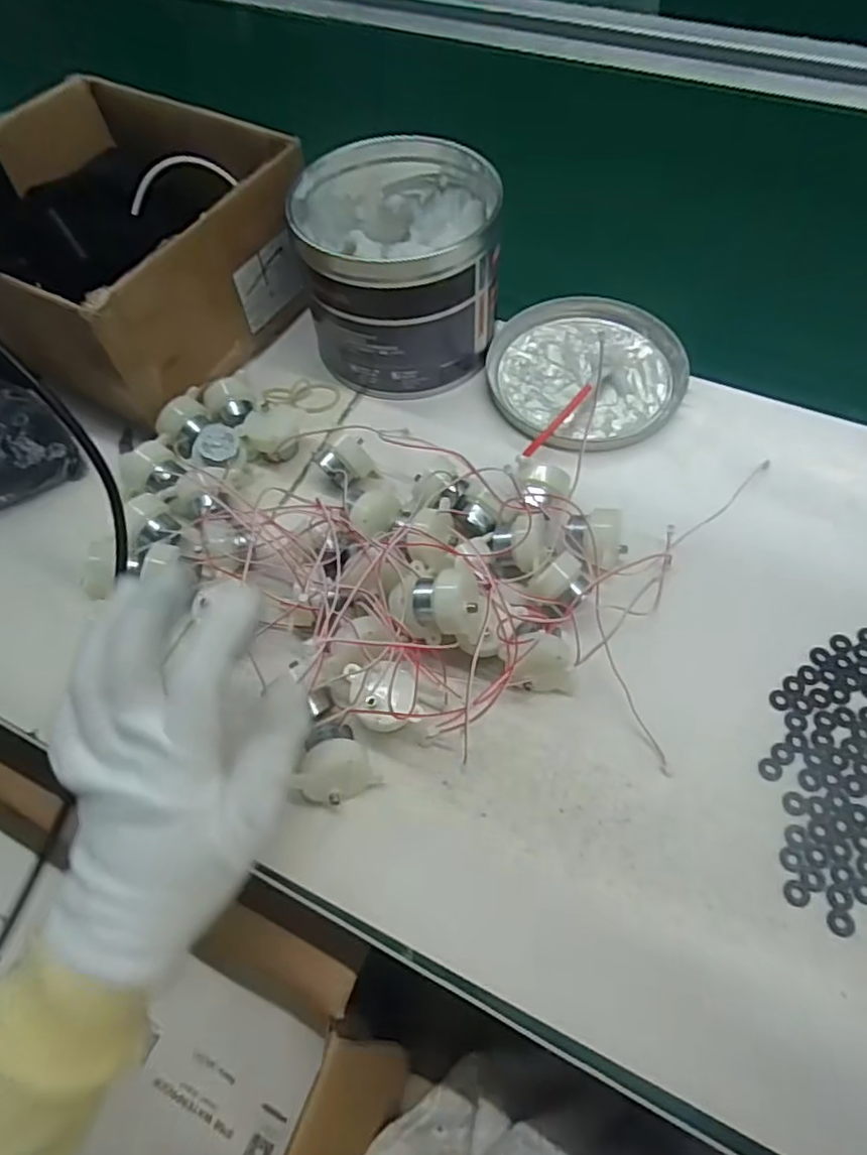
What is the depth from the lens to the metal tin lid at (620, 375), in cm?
44.3
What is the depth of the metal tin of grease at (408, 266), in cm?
43.2
